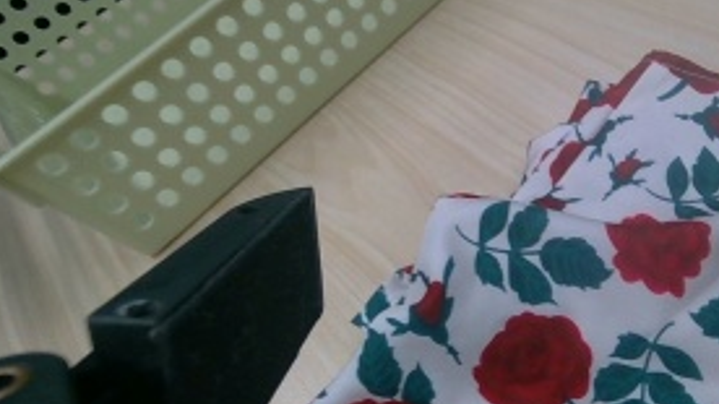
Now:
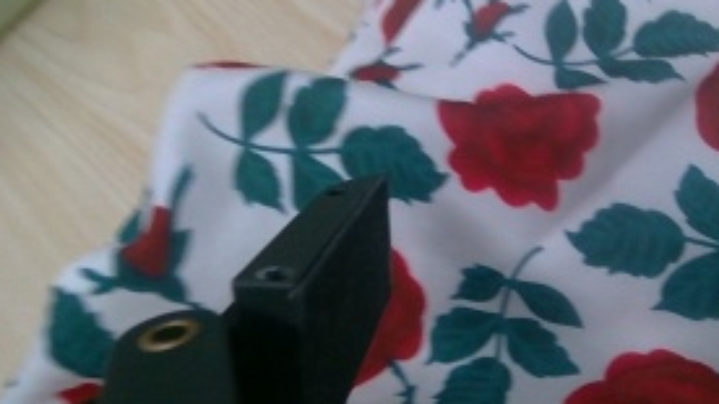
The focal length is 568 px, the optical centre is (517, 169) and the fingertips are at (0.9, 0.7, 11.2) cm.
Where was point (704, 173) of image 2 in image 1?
out of view
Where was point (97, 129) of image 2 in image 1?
[325, 236]
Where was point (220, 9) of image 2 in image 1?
[414, 154]
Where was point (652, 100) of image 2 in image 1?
out of view
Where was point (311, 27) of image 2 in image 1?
[483, 169]
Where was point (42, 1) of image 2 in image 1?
[282, 144]
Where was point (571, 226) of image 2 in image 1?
[693, 309]
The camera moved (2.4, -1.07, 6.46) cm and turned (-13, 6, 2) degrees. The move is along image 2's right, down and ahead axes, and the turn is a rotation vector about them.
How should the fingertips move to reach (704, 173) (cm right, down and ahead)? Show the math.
Same point in image 1: out of view, so can't triangulate
Estimated depth ~ 11.8 cm
Right of the camera = (x - centre x) * depth / focal length = (704 - 517) * 11.8 / 568 = 3.9 cm
Down from the camera = (y - centre y) * depth / focal length = (173 - 169) * 11.8 / 568 = 0.1 cm
From the fingertips = (right, down, depth) - fingertips = (3.9, 0.1, 11.8) - (0.9, 0.7, 11.2) = (3.0, -0.6, 0.6) cm
Between the fingers? maybe
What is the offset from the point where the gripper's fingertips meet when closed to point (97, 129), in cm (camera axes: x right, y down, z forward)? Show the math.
Same point in image 1: (325, 236)
Lens distortion: small
With the camera's turn undone = (325, 236) rotated by (13, -6, -2) degrees = (257, 115)
Shift in x = 257 - 97 = 160 px
Pixels from centre = 257 - 517 = -260 px
Depth = (focal length * move right - pixels from centre * move ahead) / shift = (568 * 2.4 - (-260) * 6.46) / 160 = (1363.2 - (-1679.6)) / 160 = 3042.8 / 160 = 19.0 cm
Right of the camera ~ -14.2 cm
Down from the camera ~ -1.4 cm
From the fingertips = (right, down, depth) - fingertips = (-14.2, -1.4, 19.0) - (0.9, 0.7, 11.2) = (-15.1, -2.1, 7.8) cm
Between the fingers? no
